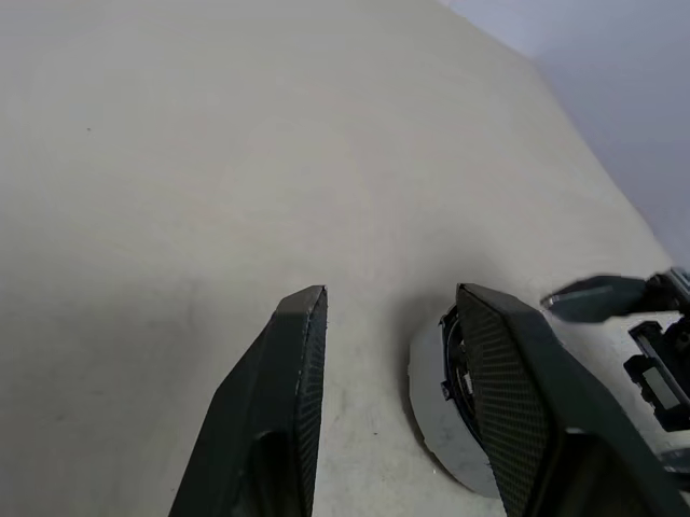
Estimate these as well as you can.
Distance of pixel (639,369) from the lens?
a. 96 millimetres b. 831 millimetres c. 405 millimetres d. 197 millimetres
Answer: d
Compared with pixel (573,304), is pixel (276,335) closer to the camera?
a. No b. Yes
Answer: b
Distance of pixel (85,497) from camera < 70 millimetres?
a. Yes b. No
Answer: b
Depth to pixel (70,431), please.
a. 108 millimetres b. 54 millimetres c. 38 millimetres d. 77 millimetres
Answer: a
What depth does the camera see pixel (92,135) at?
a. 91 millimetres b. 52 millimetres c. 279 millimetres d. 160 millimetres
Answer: d
